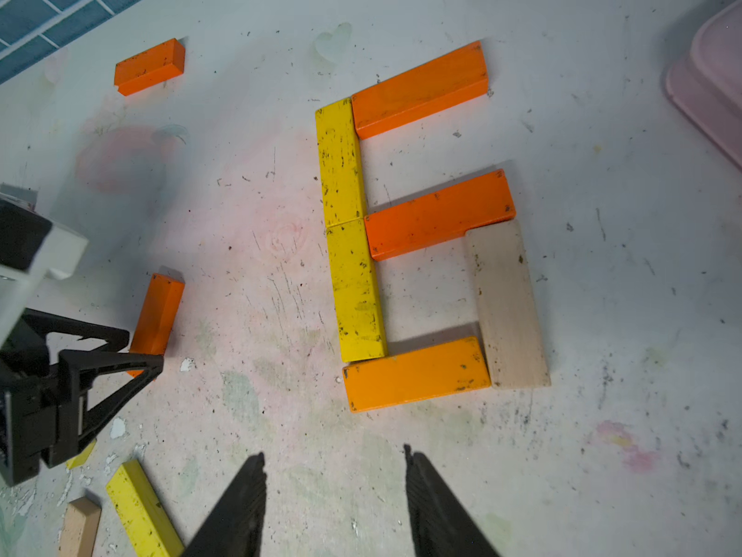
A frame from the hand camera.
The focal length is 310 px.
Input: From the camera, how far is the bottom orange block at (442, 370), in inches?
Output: The camera sees the bottom orange block at (442, 370) at a depth of 7.4 inches.
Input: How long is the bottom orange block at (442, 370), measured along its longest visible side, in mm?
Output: At its longest, the bottom orange block at (442, 370) measures roughly 86 millimeters.
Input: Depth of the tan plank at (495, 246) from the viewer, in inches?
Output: From the viewpoint of this photo, the tan plank at (495, 246) is 7.3 inches away.
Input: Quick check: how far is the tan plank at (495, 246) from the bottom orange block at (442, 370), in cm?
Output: The 3D distance between the tan plank at (495, 246) and the bottom orange block at (442, 370) comes to 7.5 centimeters.
